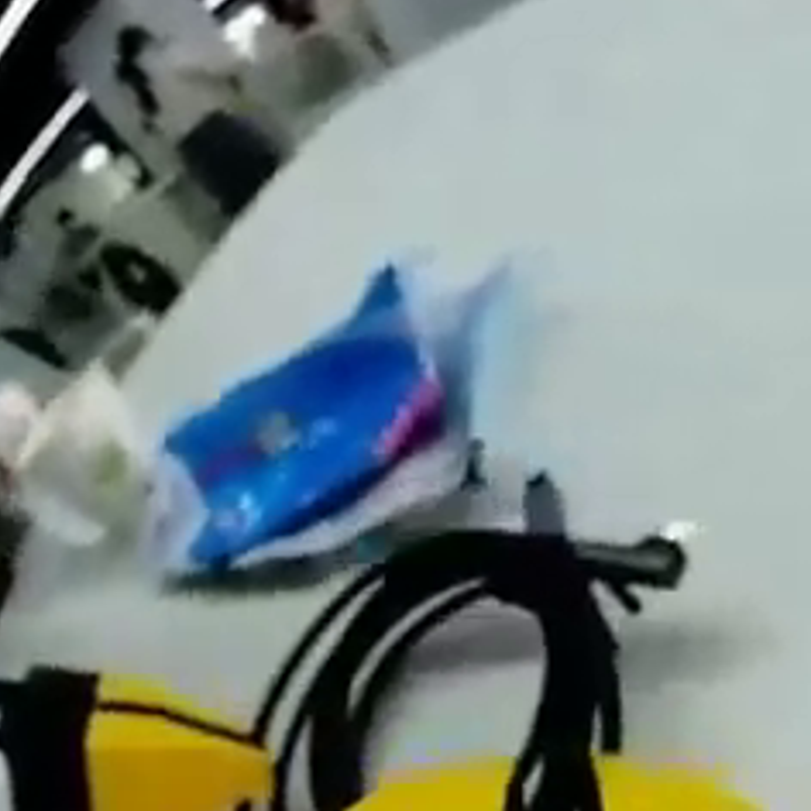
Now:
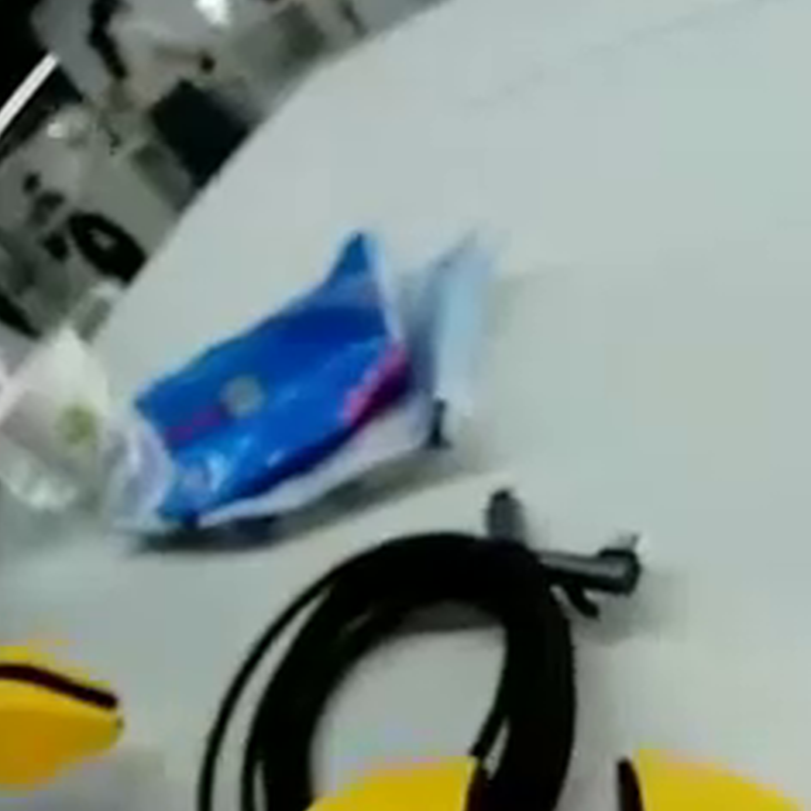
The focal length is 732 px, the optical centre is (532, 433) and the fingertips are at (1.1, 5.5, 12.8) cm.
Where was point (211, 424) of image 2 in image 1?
[244, 462]
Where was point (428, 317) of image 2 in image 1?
[463, 352]
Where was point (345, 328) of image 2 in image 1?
[378, 362]
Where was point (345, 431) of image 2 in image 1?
[380, 469]
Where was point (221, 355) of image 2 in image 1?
[254, 391]
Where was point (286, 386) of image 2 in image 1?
[321, 423]
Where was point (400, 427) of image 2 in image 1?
[435, 467]
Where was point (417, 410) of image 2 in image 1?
[453, 449]
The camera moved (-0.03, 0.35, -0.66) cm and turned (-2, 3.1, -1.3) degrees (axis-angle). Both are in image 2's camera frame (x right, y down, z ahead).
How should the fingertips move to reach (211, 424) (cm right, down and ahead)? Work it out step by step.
In image 1: (244, 462)
Lens distortion: too large to triangulate
Estimated depth ≈ 29.1 cm
Right of the camera ≈ -13.7 cm
Down from the camera ≈ -0.4 cm
From the fingertips = (right, down, depth) - fingertips = (-13.7, -0.4, 29.1) - (1.1, 5.5, 12.8) = (-14.8, -5.9, 16.3) cm
Between the fingers? no
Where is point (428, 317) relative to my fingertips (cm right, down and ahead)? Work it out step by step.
In image 1: (463, 352)
Lens distortion: small
Without the rotation = (463, 352) rotated by (2, -3.1, 1.3) degrees = (425, 323)
Parallax in y = 323 - 317 = 6 px, too small to triangulate
Estimated depth ≈ 24.2 cm
Right of the camera = (x - centre x) * depth / focal length = (428 - 532) * 24.2 / 732 = -3.4 cm
Down from the camera = (y - centre y) * depth / focal length = (317 - 433) * 24.2 / 732 = -3.8 cm
From the fingertips = (right, down, depth) - fingertips = (-3.4, -3.8, 24.2) - (1.1, 5.5, 12.8) = (-4.5, -9.3, 11.4) cm
Between the fingers? no
